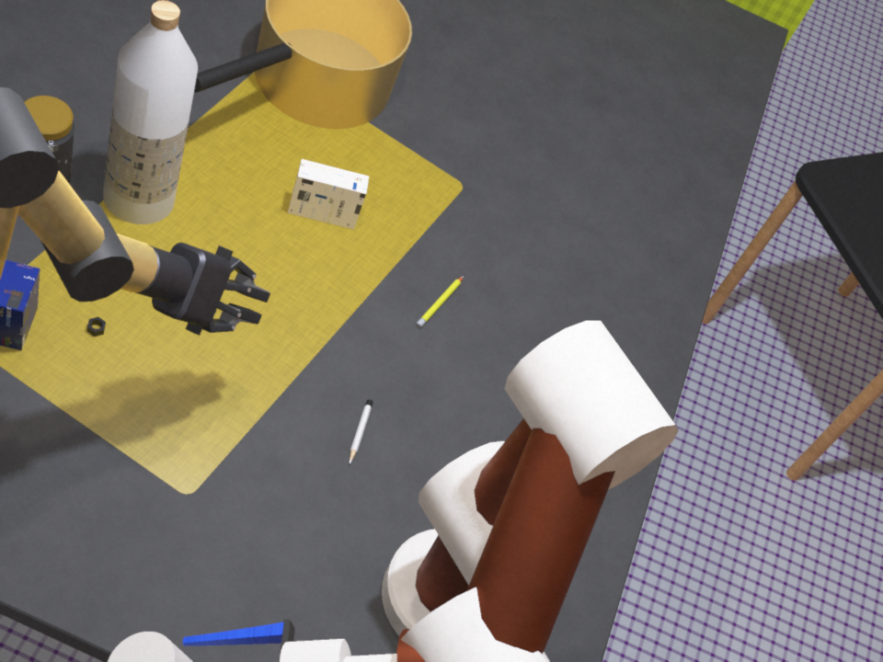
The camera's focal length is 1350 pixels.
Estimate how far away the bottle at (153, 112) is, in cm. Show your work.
Real span ≈ 8.5 cm
Endpoints: (112, 107), (188, 117)
Span in pixels = √((188 - 112)² + (117 - 107)²) = 77 px
Distance = focal length × real span / span in pixels = 1350 × 8.5 / 77 = 149.0 cm
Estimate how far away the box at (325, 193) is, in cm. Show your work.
Real span ≈ 8.8 cm
Endpoints: (295, 186), (362, 203)
Span in pixels = √((362 - 295)² + (203 - 186)²) = 69 px
Distance = focal length × real span / span in pixels = 1350 × 8.8 / 69 = 172.2 cm
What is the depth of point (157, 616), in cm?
139.1
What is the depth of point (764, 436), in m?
2.686
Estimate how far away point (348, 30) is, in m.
1.954
